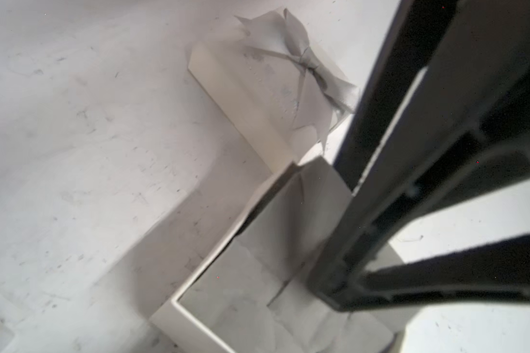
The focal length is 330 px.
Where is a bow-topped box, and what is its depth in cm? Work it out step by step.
Location: (282, 91)
Opposite edges: (229, 26), (324, 141)
Size in pixels = sqrt((324 - 229)^2 + (141 - 26)^2) = 149 px
Real size: about 7.2 cm
Distance from the camera = focal length * real size / size in pixels = 330 * 7.2 / 149 = 15.9 cm
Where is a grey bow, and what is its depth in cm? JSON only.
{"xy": [276, 36], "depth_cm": 17.2}
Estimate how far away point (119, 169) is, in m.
0.14
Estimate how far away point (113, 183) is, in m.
0.13
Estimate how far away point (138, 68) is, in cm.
15.9
